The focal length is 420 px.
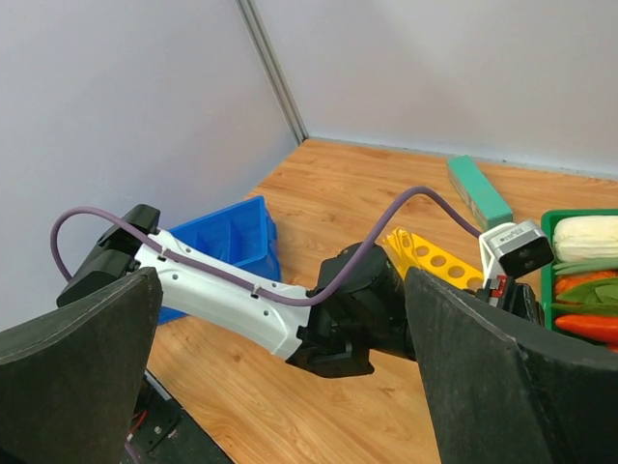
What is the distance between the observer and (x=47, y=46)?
28.62 inches

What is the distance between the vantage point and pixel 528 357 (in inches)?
3.04

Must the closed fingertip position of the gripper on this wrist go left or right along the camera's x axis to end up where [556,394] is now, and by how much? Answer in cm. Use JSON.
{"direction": "right", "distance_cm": 5.5}

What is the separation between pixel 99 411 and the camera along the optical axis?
0.100m

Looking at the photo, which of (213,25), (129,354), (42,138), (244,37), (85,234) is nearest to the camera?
(129,354)

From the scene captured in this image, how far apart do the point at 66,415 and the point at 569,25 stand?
0.769 m

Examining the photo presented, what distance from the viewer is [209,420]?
2.089 ft

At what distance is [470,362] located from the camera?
99 millimetres

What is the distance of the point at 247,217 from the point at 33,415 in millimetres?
844

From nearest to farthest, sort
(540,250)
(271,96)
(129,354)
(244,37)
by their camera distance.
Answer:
(129,354) < (540,250) < (244,37) < (271,96)

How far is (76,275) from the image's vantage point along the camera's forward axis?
0.384m

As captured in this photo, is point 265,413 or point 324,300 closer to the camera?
point 324,300

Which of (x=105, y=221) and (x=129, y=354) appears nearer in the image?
(x=129, y=354)

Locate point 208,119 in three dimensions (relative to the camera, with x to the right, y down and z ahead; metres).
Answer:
(-0.248, -0.275, 0.998)

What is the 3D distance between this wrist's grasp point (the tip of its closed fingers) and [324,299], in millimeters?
223

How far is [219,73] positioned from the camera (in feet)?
3.253

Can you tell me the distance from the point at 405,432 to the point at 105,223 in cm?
71.9

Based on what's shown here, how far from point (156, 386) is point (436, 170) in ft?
2.264

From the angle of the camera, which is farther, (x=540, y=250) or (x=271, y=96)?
(x=271, y=96)

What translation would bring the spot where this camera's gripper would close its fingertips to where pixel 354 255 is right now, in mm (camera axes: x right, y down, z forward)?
(54, 3, 205)

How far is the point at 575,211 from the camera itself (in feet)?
2.031

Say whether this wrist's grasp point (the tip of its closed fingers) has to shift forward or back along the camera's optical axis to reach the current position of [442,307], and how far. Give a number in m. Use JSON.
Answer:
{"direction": "back", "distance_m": 0.032}

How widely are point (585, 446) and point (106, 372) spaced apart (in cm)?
10.2

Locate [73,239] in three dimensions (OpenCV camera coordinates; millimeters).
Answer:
(-498, 15, 842)

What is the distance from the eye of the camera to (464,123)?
84.3 cm

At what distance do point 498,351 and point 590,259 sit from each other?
1.837 ft

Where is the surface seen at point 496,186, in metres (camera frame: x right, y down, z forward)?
(0.349, -0.086, 0.794)
